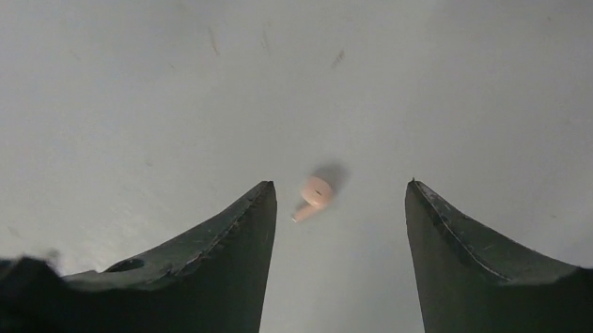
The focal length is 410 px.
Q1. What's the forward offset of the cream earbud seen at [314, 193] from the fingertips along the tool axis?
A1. 4.5 centimeters

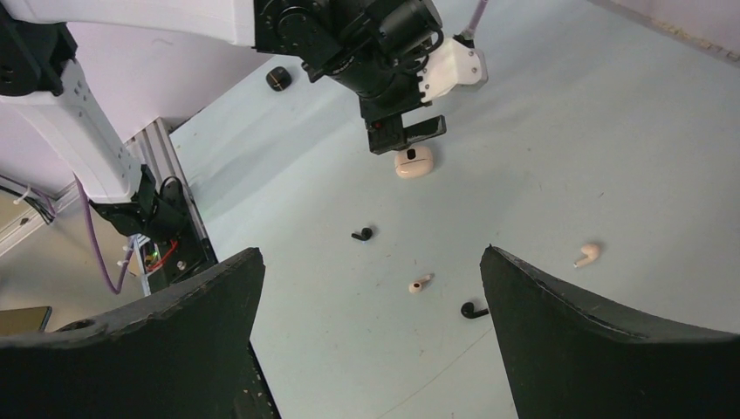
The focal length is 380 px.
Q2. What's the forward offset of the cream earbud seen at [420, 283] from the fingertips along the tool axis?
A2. 14.1 centimeters

